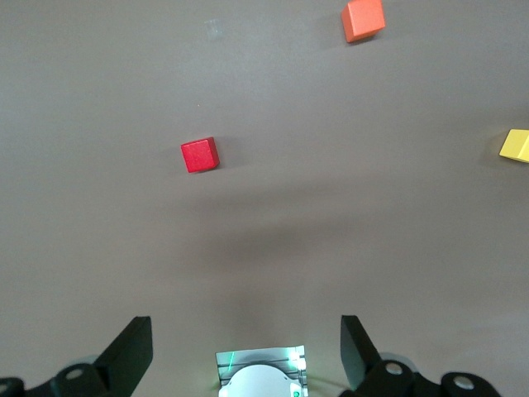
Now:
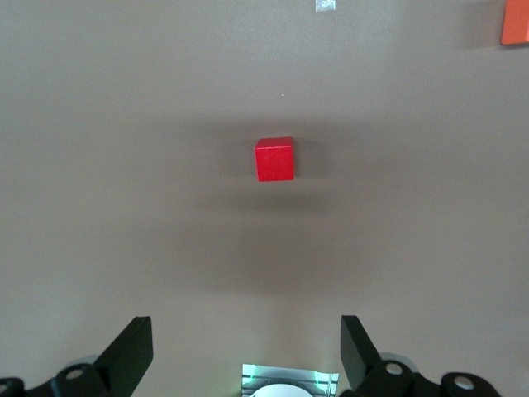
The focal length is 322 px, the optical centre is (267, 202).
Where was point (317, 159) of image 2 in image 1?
[236, 150]
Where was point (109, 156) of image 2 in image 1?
[72, 177]
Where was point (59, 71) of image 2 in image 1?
[24, 115]
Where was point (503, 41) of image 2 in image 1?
[348, 39]
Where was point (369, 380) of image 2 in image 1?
on the gripper
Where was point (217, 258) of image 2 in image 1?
[174, 251]
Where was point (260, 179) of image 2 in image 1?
[189, 170]
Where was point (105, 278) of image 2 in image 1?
[81, 288]
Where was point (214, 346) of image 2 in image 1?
[187, 339]
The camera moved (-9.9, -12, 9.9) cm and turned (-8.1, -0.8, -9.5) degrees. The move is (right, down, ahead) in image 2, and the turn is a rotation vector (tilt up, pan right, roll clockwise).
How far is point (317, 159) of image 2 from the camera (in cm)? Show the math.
Match in image 1: (236, 150)
Lens distortion: small
Corrected for the turn = (236, 150) rotated by (8.1, 0.8, 9.5) degrees = (253, 98)
Disparity in x = 253 - 317 = -64 px
Pixels from centre = 253 - 267 = -14 px
Depth = (focal length * move right - pixels from centre * move ahead) / disparity = (322 * (-9.9) - (-14) * 9.9) / (-64) = (-3187.8 - (-138.6)) / (-64) = -3049.2 / (-64) = 47.6 cm
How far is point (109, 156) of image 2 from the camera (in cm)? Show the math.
Match in image 1: (72, 177)
Lens distortion: small
Corrected for the turn = (72, 177) rotated by (8.1, 0.8, 9.5) degrees = (83, 98)
Disparity in y = 98 - 156 = -58 px
Pixels from centre = 98 - 202 = -104 px
Depth = (focal length * move down - pixels from centre * move ahead) / disparity = (322 * (-12) - (-104) * 9.9) / (-58) = (-3864 - (-1029.6)) / (-58) = -2834.4 / (-58) = 48.9 cm
